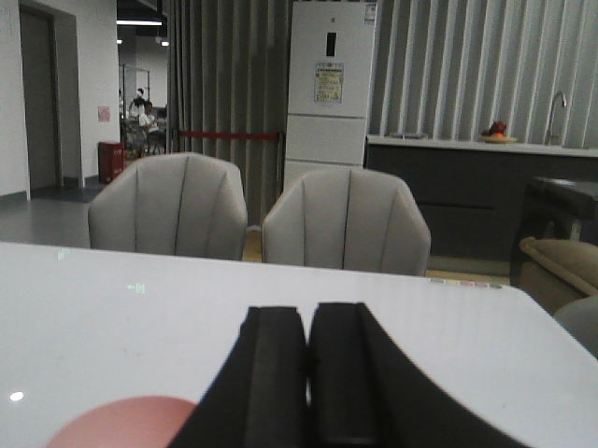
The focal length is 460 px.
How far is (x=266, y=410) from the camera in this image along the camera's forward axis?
0.080 meters

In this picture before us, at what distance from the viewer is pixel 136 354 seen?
1.906ft

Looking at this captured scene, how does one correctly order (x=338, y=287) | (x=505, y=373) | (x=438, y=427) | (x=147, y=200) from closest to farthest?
(x=438, y=427) → (x=505, y=373) → (x=338, y=287) → (x=147, y=200)

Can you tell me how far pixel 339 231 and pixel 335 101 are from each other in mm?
1941

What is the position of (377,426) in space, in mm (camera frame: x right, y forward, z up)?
(14, 79, -37)

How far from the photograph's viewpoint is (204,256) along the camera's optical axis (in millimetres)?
1415

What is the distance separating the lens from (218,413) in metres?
0.077

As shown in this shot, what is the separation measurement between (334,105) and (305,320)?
8.559ft

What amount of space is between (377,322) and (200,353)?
0.526 metres

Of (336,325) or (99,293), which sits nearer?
(336,325)

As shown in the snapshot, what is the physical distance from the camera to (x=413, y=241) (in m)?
1.255

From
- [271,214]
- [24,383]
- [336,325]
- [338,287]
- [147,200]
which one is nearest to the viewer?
[336,325]

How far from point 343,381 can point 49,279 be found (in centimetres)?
84.7

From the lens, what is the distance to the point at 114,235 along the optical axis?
138.2 centimetres

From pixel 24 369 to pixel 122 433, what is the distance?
226mm

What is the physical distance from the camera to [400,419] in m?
0.073

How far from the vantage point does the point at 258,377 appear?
0.088 metres

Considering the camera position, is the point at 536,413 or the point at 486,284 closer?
the point at 536,413

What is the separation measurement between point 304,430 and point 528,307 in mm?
839

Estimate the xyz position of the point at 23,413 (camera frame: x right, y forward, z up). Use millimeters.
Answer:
(-270, 458, -198)

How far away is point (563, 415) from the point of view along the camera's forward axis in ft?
1.670

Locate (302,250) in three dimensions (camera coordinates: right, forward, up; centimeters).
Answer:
(1.7, 134.9, -11.1)

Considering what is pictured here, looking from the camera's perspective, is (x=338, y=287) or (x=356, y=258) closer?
(x=338, y=287)
